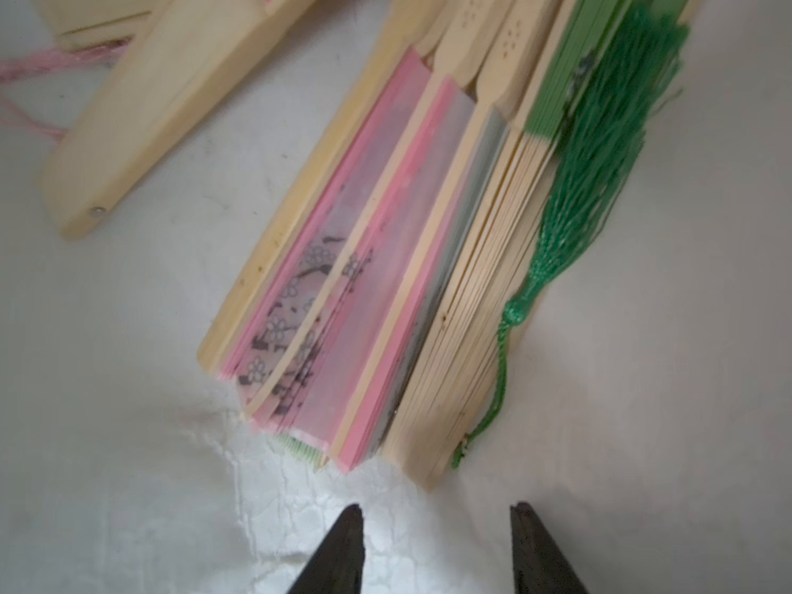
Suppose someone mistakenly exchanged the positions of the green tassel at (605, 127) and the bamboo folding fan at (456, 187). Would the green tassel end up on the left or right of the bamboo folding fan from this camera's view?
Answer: left
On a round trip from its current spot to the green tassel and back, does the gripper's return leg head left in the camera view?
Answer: yes
